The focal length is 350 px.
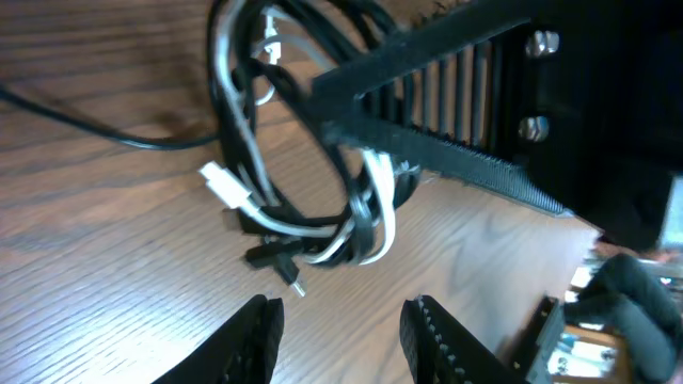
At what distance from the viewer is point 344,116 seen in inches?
3.98

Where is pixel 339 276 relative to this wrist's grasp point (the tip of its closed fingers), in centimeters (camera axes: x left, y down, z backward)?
(0.2, 3.3, -17.7)

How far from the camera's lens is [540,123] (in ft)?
0.292

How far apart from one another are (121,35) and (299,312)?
7.81 inches

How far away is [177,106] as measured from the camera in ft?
0.636

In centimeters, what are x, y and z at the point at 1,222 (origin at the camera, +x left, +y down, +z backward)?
(14.7, 1.3, -14.7)

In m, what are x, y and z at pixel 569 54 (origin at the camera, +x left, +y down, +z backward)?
(-0.054, -0.033, -0.083)

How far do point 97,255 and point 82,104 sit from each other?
74 millimetres

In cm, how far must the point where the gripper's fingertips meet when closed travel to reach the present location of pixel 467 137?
6.2

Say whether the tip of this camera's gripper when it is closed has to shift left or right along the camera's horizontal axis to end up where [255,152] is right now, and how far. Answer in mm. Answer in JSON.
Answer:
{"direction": "left", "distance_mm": 39}

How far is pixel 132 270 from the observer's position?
179 mm

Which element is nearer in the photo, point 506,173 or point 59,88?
point 506,173

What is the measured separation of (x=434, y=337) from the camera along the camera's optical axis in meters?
0.074

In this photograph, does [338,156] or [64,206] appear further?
[64,206]

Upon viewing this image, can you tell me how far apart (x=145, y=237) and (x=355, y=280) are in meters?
0.160

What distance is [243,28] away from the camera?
12.1 cm

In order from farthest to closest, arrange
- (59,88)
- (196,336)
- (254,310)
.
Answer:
(196,336), (59,88), (254,310)

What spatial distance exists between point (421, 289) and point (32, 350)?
0.942ft

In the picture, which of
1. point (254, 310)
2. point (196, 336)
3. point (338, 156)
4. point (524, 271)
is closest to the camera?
point (254, 310)

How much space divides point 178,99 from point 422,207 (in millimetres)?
235

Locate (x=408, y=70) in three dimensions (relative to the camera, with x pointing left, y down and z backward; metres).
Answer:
(-0.018, -0.033, -0.095)

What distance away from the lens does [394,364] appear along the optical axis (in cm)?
31.5

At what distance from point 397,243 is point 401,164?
22.2 cm

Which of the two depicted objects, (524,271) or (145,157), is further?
(524,271)

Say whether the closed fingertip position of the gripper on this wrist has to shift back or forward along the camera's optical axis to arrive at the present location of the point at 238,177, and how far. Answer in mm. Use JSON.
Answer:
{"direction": "forward", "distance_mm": 64}

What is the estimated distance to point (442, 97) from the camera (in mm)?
97

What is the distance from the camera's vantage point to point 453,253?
38.0 centimetres
